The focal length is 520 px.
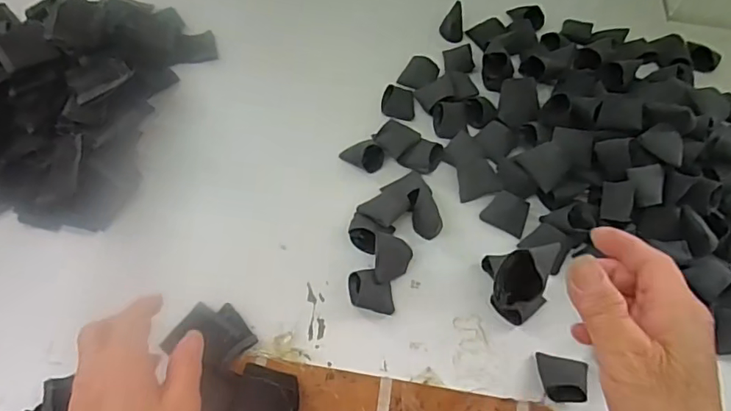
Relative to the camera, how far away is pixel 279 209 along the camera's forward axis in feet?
1.65

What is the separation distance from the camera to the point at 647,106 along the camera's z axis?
0.50 m

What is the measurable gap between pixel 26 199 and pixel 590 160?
1.771ft

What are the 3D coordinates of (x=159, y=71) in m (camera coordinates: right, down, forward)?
(-0.225, -0.146, 0.565)

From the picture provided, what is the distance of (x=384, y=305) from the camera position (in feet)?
1.47

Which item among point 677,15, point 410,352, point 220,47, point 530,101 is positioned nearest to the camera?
point 410,352

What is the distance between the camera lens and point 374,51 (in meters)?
0.63

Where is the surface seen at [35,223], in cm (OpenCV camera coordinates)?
(-30.7, 1.6, 47.9)

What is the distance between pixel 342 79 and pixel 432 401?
14.16 inches

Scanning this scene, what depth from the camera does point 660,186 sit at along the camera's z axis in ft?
1.54

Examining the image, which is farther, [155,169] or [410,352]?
[155,169]

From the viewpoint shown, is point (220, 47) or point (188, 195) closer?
point (188, 195)

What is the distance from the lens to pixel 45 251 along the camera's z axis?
0.47m

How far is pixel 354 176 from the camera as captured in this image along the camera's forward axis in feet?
1.72

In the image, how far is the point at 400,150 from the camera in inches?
21.04

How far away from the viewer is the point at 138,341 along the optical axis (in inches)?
11.56

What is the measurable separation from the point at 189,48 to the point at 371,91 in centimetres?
21.5

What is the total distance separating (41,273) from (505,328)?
16.15 inches

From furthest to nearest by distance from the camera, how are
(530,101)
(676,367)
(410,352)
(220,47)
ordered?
(220,47) > (530,101) > (410,352) > (676,367)

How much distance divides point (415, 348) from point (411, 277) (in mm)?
66

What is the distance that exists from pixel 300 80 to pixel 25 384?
39.1cm

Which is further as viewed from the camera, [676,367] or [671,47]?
[671,47]

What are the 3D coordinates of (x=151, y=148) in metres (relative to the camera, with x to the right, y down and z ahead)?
(-0.217, -0.058, 0.525)
